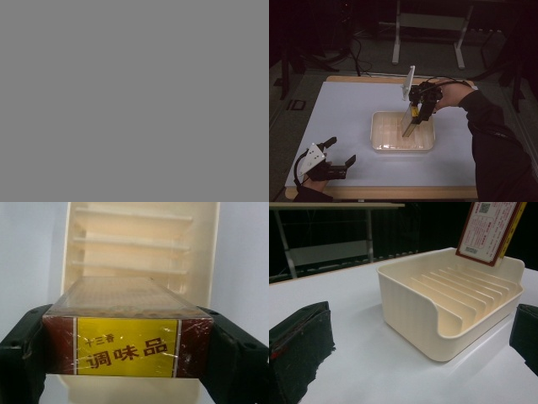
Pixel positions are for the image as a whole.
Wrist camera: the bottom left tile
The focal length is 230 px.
- Has the seasoning box near (127, 346) got more than 0.04 m of space between it and the camera? (Y/N)
- Y.
- i need the depth for the spot at pixel (99, 320)
Measure in meters. Round it.
- About 0.08 m.
- Let me know whether the spot at pixel (15, 332) is farther from the camera than 0.03 m. (Y/N)
- Y.
- How far from the camera would you say the spot at pixel (218, 250) is (meters)? Round it.
- About 0.33 m.
- Under 0.5 m from the camera, the spot at pixel (228, 313)? (Y/N)
- Y.
- What distance separates the spot at pixel (226, 298) from the camera (meters)? Round it.
- About 0.33 m.
